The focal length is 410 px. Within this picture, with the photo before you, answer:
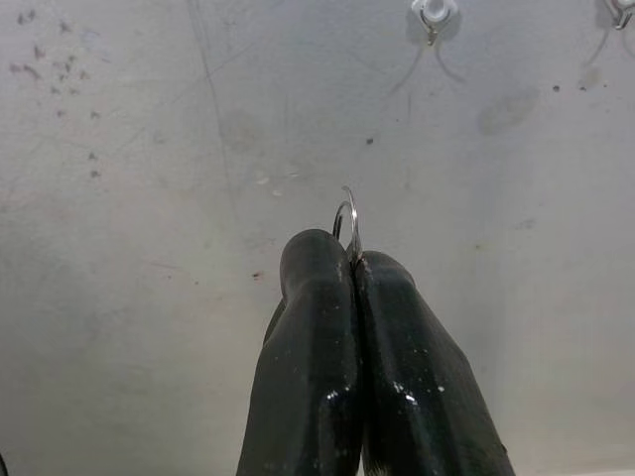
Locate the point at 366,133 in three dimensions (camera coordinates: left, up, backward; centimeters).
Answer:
(-5.9, 12.5, -51.1)

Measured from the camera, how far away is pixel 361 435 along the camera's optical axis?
0.201ft

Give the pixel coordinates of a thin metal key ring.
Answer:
(346, 220)

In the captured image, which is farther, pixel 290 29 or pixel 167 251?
pixel 167 251

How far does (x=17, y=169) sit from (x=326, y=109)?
398 mm

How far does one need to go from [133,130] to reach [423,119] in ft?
1.17

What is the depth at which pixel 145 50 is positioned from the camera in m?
0.47

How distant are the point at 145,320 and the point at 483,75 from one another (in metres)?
0.57

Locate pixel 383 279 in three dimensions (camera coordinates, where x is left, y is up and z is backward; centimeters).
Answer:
(-1.2, -0.8, -7.5)

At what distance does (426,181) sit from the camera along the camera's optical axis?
1.773 ft

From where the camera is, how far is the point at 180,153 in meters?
0.52

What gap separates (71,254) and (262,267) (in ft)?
0.87

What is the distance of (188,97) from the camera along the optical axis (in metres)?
0.49

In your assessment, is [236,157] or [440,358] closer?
[440,358]

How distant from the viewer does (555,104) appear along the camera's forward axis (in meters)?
0.51

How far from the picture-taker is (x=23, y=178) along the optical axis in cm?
52.3

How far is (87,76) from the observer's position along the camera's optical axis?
0.47 metres

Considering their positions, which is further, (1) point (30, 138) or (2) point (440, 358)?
(1) point (30, 138)
